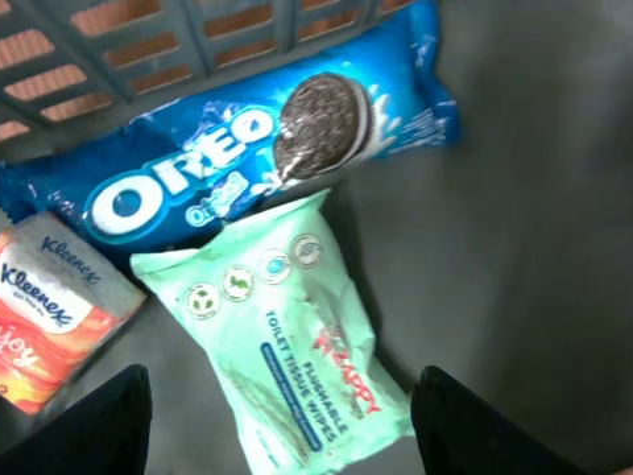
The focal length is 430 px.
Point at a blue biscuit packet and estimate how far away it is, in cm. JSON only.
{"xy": [354, 104], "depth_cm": 17.6}
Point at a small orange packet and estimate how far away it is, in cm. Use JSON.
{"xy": [46, 301], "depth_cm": 15.3}
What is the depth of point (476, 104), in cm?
20.4
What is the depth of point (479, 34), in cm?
20.2
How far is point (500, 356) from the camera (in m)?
0.209
